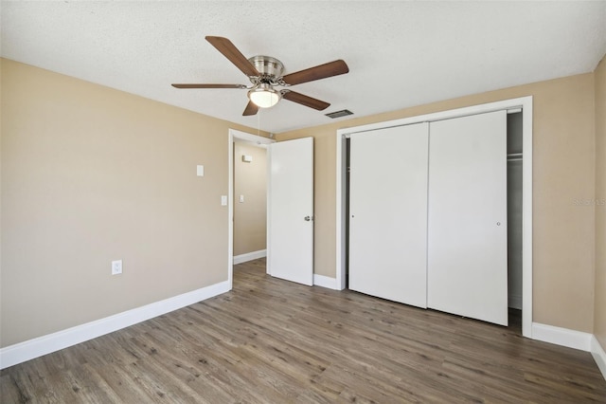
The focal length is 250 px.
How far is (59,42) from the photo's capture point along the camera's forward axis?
67.3 inches

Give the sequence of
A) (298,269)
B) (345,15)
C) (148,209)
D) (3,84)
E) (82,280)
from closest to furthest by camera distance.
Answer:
(345,15) → (3,84) → (82,280) → (148,209) → (298,269)

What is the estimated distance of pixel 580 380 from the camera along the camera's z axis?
1.78 meters

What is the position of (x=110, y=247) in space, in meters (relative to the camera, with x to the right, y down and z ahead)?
(-1.84, 0.44, 2.42)

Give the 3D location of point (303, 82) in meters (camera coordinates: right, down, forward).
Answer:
(0.00, -0.82, 1.73)

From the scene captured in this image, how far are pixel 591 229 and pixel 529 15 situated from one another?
1.82m

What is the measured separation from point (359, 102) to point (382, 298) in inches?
93.4

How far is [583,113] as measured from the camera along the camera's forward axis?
6.98ft

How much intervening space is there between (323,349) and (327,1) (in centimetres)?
246

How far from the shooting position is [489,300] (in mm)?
2549

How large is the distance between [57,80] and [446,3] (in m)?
2.93

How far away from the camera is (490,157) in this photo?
251 cm

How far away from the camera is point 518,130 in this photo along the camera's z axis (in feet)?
9.14

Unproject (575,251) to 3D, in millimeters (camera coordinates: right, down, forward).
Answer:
(2310, 422, 2152)

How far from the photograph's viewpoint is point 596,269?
206cm

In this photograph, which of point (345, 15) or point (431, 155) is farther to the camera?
point (431, 155)

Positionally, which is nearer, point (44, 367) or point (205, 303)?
point (44, 367)

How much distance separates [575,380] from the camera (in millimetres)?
1778

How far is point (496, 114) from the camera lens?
2482 millimetres

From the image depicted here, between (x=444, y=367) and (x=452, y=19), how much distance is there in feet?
7.79

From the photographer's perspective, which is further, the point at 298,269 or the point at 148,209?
the point at 298,269

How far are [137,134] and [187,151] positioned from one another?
1.73 ft

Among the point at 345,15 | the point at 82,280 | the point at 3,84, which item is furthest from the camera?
the point at 82,280
